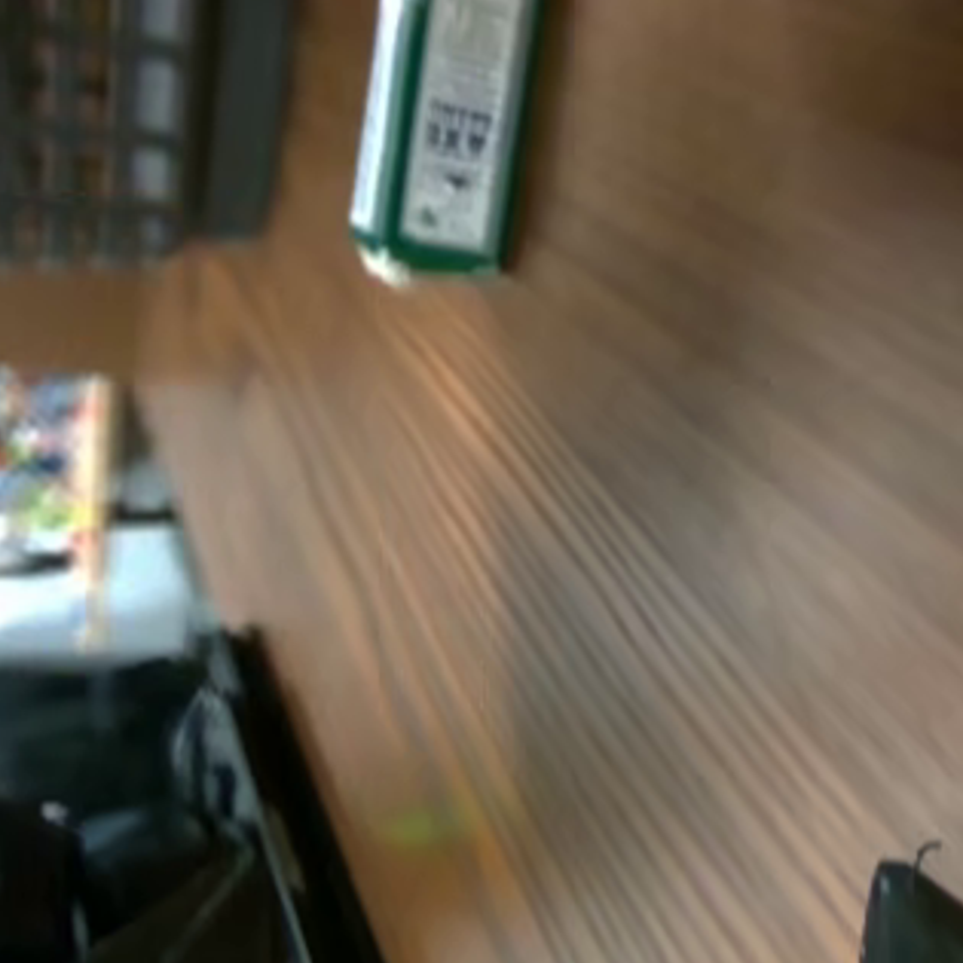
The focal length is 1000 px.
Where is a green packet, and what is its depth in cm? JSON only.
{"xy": [457, 38], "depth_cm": 23.7}
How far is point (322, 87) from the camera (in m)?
0.385
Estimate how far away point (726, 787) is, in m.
0.198
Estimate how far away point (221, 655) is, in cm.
49.3
